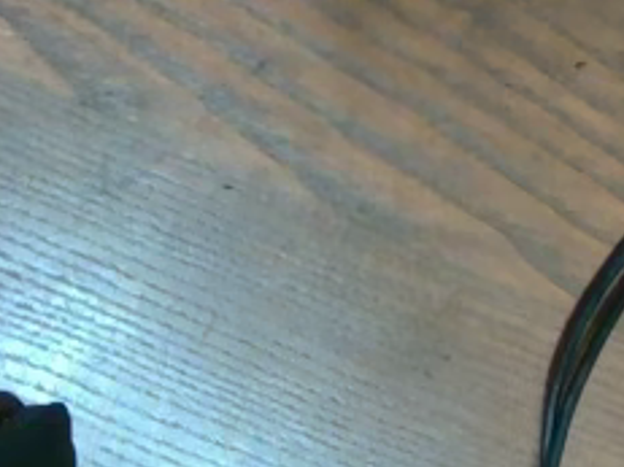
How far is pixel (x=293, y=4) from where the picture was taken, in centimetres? It's about 25.1 centimetres away.
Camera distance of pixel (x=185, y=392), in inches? It's 10.7 inches away.
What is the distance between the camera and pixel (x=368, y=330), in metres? Estimated at 0.270 metres.
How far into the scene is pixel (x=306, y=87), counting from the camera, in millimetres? It's roughly 255 millimetres from the lens.
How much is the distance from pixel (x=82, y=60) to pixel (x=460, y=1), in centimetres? Best guess: 10.8 centimetres.
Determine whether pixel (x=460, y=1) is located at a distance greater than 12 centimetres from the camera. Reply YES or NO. YES
